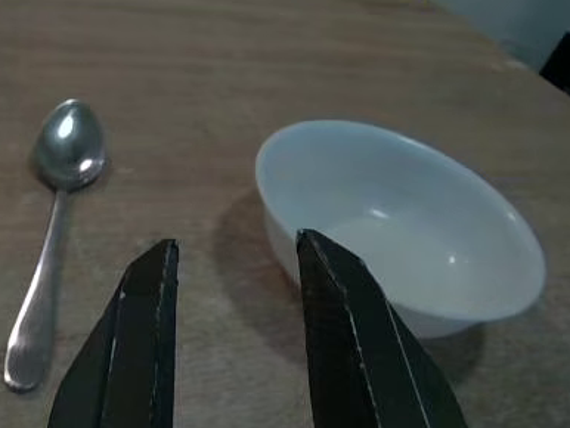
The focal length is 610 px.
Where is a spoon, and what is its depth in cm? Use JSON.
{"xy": [68, 157], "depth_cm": 31.2}
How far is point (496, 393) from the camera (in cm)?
26.6
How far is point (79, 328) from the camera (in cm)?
24.1
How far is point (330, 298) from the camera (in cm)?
9.0
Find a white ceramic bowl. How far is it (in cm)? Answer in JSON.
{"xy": [452, 253], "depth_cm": 32.7}
